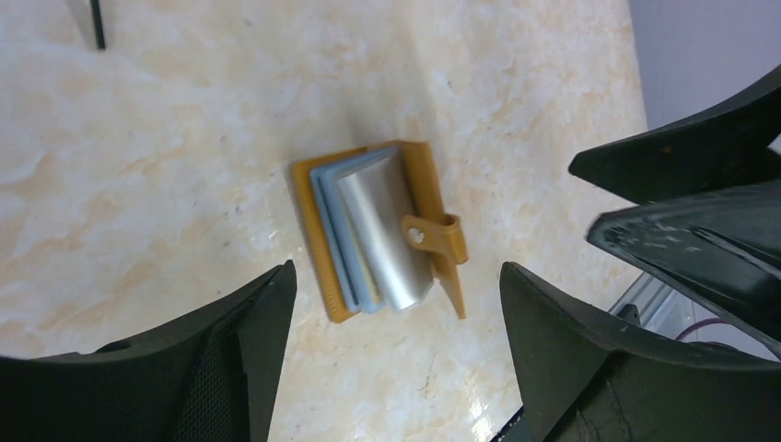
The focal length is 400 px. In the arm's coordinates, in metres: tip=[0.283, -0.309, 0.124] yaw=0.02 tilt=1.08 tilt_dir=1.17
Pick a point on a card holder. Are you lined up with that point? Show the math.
Card holder: pixel (432, 227)
Where the gripper would land if it went straight down: (285, 263)
Error right in the picture ≈ 0.062 m
Error up in the picture ≈ 0.021 m
Picture right, in the arm's axes = (cos(yaw), sin(yaw)) = (cos(0.02), sin(0.02)) = (1.000, 0.020)
Picture up, in the arm's axes = (-sin(yaw), cos(yaw)) = (-0.020, 1.000)
Move = error right × picture right + error up × picture up = 0.062 × (1.000, 0.020) + 0.021 × (-0.020, 1.000) = (0.062, 0.022) m
Target = tip + move = (0.283, -0.309) + (0.062, 0.022) = (0.345, -0.287) m
Distance to move = √(0.062² + 0.022²) = 0.066 m
Lined up (within 0.02 m)? 0.066 ≥ 0.02, so no
